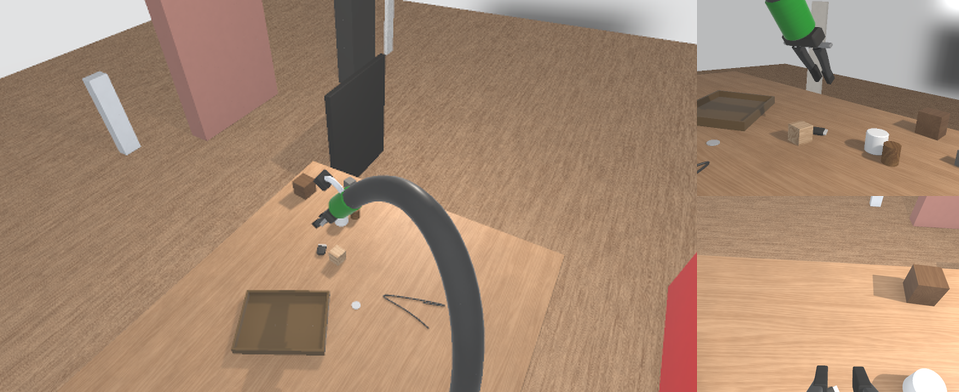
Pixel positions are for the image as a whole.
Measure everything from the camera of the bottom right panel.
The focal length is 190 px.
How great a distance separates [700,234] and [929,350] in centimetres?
207.5

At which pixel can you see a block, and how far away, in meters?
[925,285], 0.322 meters

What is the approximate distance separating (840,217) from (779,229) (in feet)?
2.29

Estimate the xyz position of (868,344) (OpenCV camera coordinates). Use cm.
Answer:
(6.8, 8.4, 30.5)

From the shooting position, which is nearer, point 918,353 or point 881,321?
point 918,353

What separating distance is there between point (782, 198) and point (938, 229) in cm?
182.8

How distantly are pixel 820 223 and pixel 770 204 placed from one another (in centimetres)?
69.0

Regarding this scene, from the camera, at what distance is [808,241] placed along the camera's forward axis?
176.1cm

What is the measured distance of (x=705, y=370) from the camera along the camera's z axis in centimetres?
26.8

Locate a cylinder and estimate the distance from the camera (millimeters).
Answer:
[923,382], 238 millimeters

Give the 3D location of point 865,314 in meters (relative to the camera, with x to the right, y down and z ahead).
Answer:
(0.068, 0.037, 0.342)

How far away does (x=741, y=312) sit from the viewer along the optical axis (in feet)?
1.08

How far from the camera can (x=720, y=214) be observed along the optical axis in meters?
1.96

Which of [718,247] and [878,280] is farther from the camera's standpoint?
[718,247]

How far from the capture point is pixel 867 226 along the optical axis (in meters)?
1.98

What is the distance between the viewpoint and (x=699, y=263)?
0.40 m

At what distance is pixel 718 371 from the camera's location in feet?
0.88

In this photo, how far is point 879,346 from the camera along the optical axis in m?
0.30
